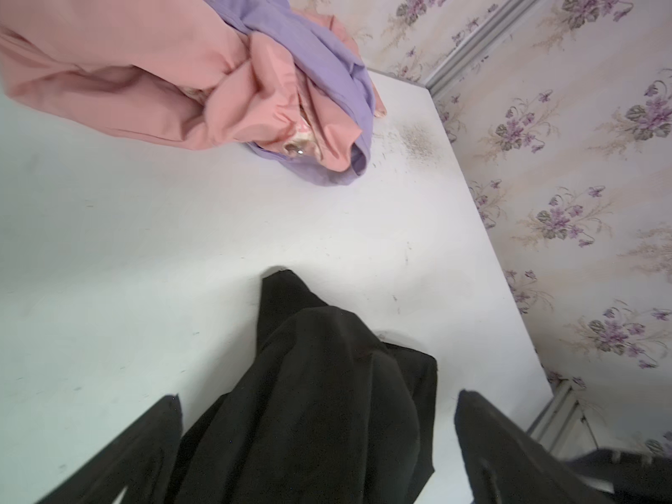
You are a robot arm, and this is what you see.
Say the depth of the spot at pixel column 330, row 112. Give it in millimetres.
345 mm
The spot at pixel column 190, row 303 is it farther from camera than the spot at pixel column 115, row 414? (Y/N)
Y
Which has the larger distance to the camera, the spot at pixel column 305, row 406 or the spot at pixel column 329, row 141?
the spot at pixel column 329, row 141
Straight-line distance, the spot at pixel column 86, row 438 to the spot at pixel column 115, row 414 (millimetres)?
21 mm
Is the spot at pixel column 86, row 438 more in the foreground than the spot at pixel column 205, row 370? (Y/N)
Y
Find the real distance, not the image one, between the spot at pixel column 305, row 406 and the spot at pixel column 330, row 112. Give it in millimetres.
299 mm
